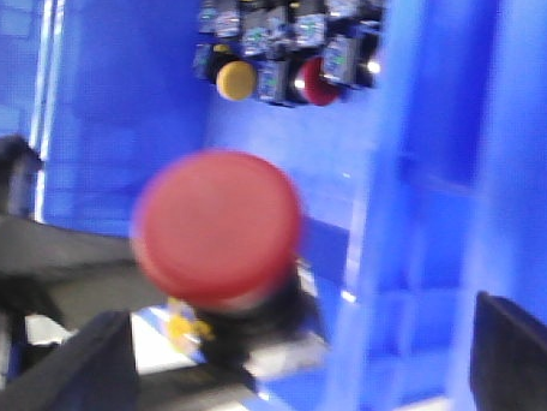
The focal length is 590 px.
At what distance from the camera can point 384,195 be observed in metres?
0.200

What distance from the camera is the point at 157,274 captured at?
12.9cm

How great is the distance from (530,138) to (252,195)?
0.268 ft

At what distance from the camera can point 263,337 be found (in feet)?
0.507

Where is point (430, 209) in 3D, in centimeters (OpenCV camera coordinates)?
(5.8, 0.2, 21.5)

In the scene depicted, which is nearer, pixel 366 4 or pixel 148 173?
pixel 366 4

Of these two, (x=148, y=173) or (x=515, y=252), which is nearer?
(x=515, y=252)

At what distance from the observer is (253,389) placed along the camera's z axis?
0.536 ft

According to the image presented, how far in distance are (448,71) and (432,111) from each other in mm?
14

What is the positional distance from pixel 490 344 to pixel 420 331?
125 millimetres

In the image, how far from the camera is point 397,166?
0.200 meters

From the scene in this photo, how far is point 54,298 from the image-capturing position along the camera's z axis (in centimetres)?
17.9

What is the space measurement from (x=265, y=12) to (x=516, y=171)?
13.58 inches

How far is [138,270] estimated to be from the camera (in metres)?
0.167

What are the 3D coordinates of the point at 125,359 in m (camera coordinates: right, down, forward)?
(-0.027, 0.028, 0.111)

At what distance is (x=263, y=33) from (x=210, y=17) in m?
0.087

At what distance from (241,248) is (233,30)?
0.418 metres

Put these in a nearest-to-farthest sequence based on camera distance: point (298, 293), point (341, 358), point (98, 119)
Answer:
point (298, 293) < point (341, 358) < point (98, 119)

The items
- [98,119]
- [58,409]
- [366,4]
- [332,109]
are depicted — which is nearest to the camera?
[58,409]

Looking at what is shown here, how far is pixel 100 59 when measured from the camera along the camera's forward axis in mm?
558

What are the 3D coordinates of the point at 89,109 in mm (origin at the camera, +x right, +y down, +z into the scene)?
(-172, -89, 557)

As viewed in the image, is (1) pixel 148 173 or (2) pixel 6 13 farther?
(2) pixel 6 13

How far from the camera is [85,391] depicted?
0.311 ft
